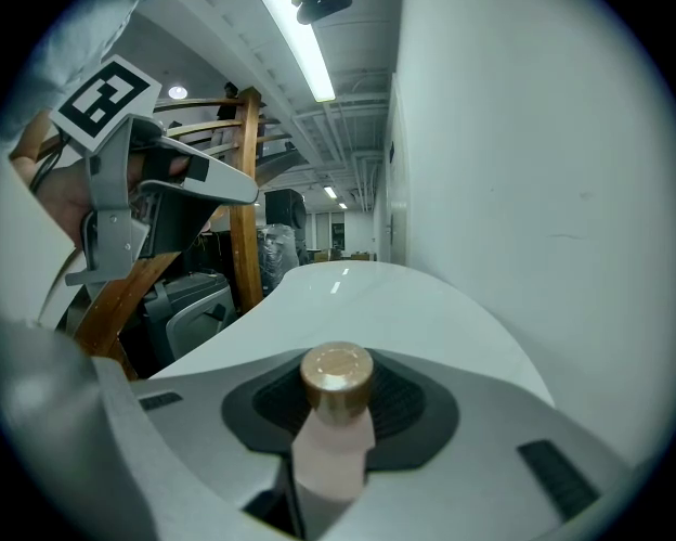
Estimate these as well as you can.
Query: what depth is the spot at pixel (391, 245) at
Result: Approx. 177.1 cm
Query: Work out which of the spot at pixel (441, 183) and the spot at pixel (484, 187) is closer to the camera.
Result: The spot at pixel (484, 187)
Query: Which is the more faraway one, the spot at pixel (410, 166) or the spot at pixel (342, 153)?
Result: The spot at pixel (342, 153)
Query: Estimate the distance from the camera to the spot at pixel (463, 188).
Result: Approx. 33.7 cm
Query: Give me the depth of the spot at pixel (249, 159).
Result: Approx. 102.0 cm
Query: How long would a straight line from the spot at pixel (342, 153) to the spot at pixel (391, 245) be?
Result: Approx. 168.5 cm
